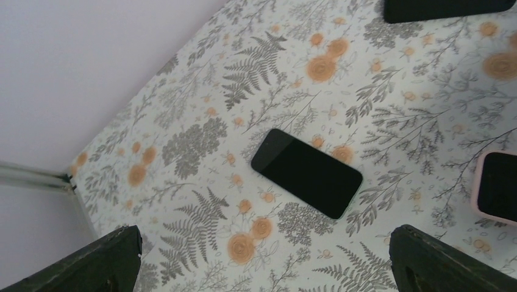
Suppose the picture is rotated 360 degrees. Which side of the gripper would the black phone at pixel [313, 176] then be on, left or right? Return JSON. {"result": "right"}
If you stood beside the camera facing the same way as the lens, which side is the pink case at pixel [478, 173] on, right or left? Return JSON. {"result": "right"}
